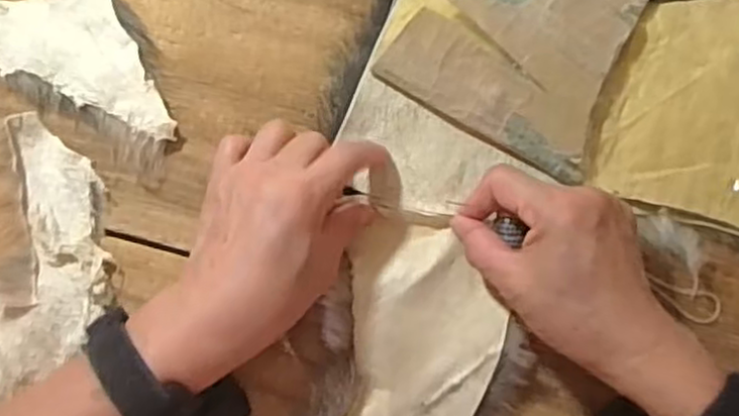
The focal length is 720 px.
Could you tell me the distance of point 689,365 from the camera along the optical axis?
0.376 metres

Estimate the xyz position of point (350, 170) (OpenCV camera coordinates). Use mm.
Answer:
(-11, -23, 406)

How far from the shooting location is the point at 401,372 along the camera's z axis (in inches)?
17.14

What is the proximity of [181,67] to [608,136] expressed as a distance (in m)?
0.277

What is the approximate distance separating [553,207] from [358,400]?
0.156 m

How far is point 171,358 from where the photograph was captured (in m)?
0.361

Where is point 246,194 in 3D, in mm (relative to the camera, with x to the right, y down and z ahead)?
(-66, -9, 388)

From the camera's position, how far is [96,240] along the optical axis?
0.448 metres

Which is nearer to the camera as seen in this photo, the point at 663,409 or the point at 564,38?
the point at 663,409

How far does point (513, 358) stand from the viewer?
1.413 feet

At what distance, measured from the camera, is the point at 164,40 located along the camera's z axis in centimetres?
46.5

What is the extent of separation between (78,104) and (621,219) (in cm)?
33.4

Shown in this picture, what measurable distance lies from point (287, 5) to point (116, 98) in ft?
0.412

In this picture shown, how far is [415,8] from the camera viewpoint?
45.1 centimetres

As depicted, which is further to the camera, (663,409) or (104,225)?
(104,225)

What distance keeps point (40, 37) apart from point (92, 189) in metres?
0.106

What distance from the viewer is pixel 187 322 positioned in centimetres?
36.9

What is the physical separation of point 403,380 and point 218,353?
0.117m

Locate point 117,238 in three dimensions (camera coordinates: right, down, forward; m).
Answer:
(-0.157, 0.017, 0.453)

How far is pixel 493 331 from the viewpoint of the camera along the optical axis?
1.429 ft
